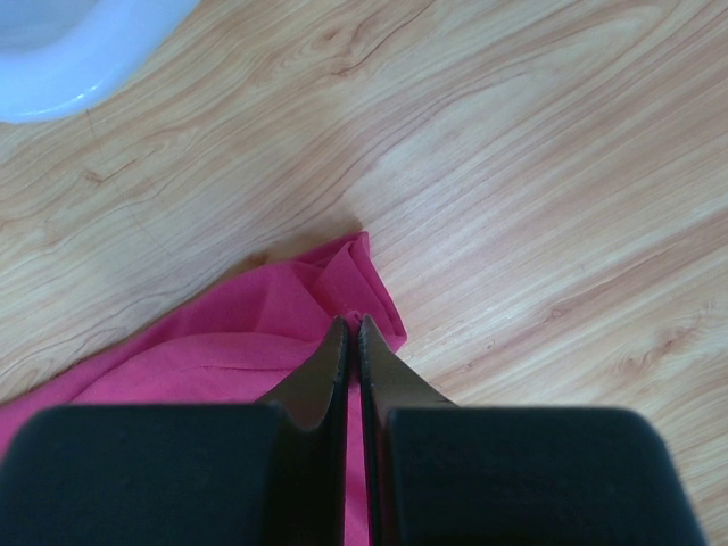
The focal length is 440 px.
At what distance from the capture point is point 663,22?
19.2cm

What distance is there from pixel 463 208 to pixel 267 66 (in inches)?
4.35

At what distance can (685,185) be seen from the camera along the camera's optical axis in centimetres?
21.7

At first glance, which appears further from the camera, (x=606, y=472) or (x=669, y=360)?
(x=669, y=360)

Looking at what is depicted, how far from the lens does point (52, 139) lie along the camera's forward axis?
0.20m

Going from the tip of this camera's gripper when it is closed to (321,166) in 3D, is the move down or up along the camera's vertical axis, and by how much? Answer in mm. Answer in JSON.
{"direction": "up", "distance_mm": 69}

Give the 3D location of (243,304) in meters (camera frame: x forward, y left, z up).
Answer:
(0.213, 0.055, -0.016)

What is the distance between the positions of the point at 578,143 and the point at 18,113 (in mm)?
212

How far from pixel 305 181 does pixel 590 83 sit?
0.14 metres

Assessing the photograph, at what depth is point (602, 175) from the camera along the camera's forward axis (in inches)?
8.37

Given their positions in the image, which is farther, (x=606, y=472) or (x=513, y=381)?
(x=513, y=381)

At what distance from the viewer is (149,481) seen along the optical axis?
0.101 ft

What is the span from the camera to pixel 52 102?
9.4 centimetres

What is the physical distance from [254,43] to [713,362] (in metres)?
0.30

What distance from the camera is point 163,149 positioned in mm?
199

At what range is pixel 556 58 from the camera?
0.639 feet

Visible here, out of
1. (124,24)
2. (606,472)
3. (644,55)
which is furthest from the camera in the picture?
(644,55)

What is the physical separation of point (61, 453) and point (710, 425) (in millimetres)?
342

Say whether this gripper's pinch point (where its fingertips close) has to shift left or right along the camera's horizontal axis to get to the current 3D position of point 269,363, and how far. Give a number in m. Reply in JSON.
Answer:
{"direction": "left", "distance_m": 0.042}

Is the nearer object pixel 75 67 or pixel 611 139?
pixel 75 67

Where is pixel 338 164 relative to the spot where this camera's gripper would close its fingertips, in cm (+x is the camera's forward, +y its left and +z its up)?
(5.6, 0.8, 7.0)

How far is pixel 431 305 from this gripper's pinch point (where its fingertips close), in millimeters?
90

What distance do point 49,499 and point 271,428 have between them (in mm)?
15

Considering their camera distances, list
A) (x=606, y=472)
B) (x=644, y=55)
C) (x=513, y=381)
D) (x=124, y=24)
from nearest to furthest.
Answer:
(x=606, y=472) < (x=124, y=24) < (x=644, y=55) < (x=513, y=381)

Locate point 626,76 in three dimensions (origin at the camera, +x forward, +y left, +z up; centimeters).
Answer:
(19.9, -12.2, 8.9)

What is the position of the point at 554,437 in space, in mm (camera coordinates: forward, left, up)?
(33, -15, -12)

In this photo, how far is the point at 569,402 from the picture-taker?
0.25 m
